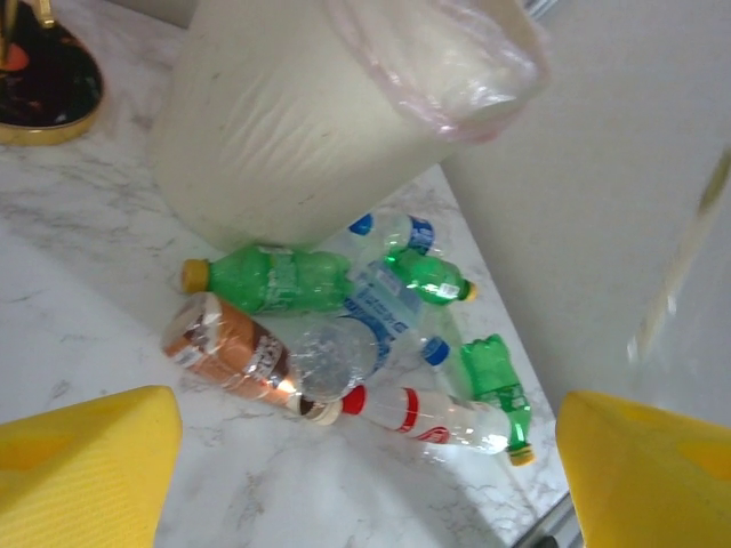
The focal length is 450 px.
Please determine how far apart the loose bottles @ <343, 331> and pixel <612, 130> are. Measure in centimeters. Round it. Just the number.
59
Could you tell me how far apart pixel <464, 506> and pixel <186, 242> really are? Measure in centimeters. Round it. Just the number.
41
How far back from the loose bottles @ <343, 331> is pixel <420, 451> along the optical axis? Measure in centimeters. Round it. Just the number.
13
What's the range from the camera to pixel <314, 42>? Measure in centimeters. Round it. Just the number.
27
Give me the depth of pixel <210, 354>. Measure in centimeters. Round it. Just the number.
33
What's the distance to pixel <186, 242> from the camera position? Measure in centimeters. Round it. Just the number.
42
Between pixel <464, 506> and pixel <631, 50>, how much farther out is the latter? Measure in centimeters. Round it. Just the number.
17
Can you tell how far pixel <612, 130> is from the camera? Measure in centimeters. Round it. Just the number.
69
